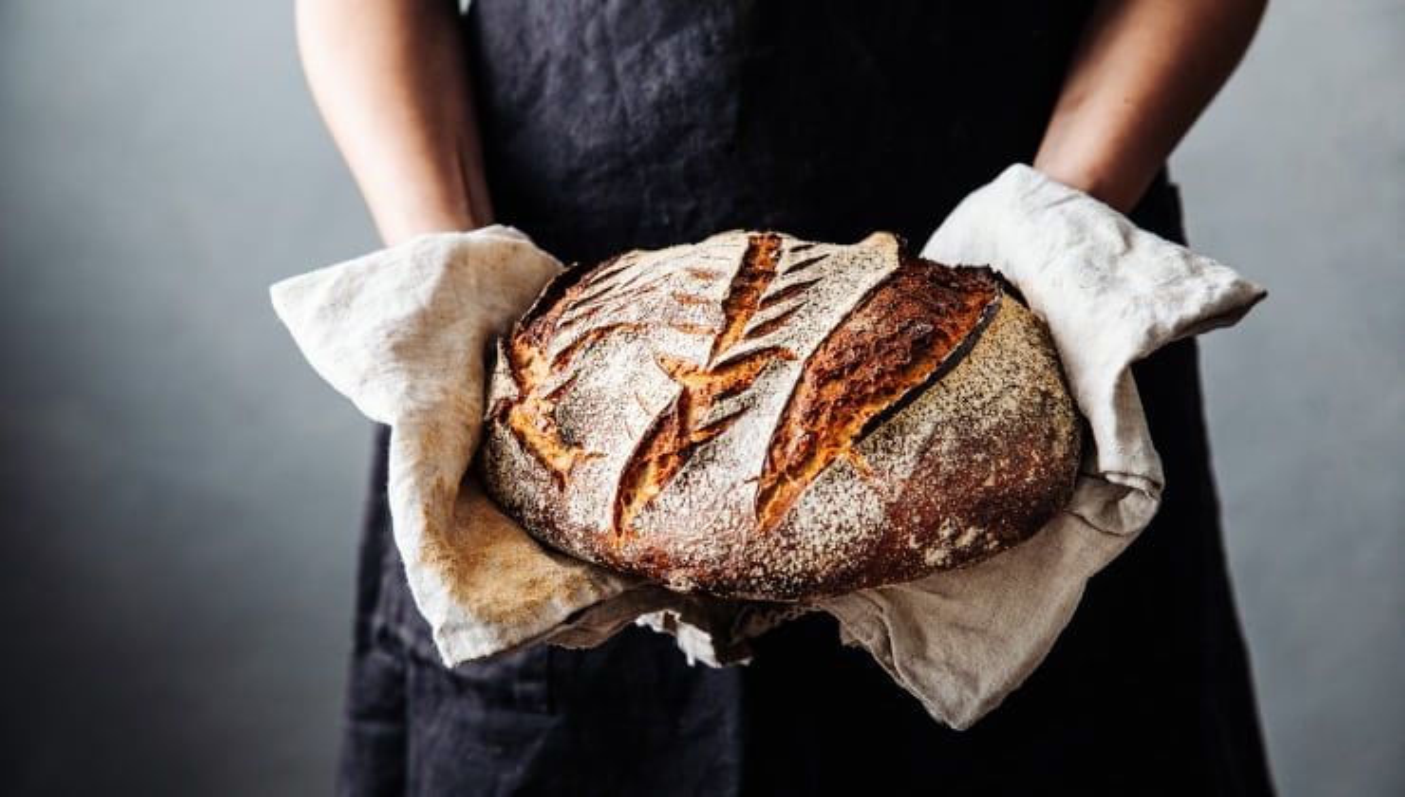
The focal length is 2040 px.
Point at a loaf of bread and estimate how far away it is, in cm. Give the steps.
Pixel: (781, 418)
Edges: (490, 412), (1077, 418)
Size in pixels = √((1077 - 490)² + (418 - 412)²) = 587 px
Real size ≈ 27.5 cm
Depth = focal length · real size / size in pixels = 2040 · 27.5 / 587 = 95.6 cm
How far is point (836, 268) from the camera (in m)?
0.999
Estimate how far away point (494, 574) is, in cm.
95.9
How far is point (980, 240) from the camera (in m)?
1.085
